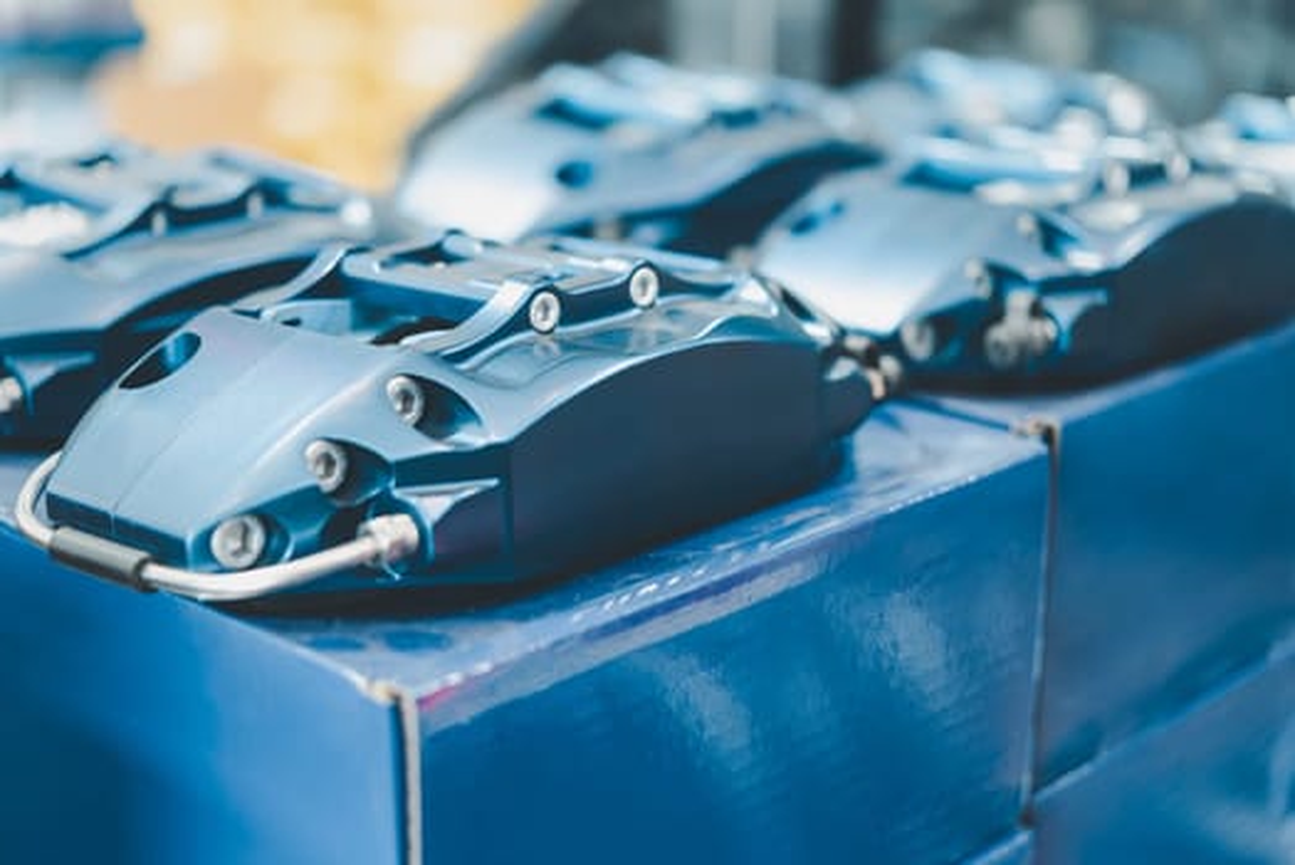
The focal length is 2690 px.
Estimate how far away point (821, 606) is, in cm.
85.1
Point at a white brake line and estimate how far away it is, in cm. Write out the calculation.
Pixel: (194, 582)
Edge pixels: (21, 527), (406, 557)
Apparent size = √((406 - 21)² + (557 - 527)²) = 386 px
Physical size ≈ 10.9 cm
Distance from the camera = focal length · physical size / apparent size = 2690 · 10.9 / 386 = 76.0 cm
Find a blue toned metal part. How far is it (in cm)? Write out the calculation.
Pixel: (455, 418)
Edge pixels: (33, 485), (863, 367)
Apparent size = √((863 - 33)² + (485 - 367)²) = 838 px
Physical size ≈ 24.9 cm
Distance from the camera = focal length · physical size / apparent size = 2690 · 24.9 / 838 = 79.9 cm
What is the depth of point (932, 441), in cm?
94.3
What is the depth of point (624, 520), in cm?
82.4
